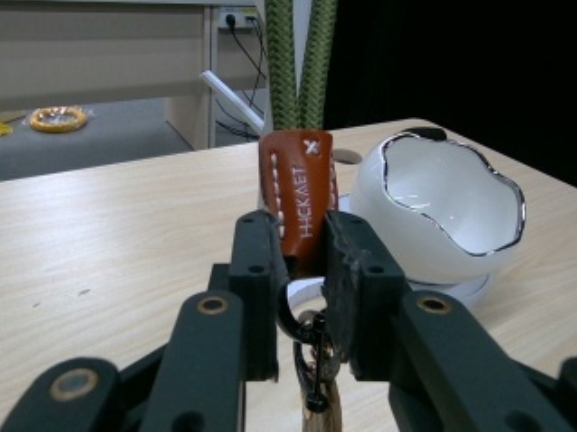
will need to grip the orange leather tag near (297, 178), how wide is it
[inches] 0.9 in
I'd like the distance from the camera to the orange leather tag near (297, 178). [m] 0.109 m
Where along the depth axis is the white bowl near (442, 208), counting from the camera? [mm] 369 mm
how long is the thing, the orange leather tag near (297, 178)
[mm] 41 mm
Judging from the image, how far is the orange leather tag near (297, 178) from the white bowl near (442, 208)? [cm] 30.4 cm
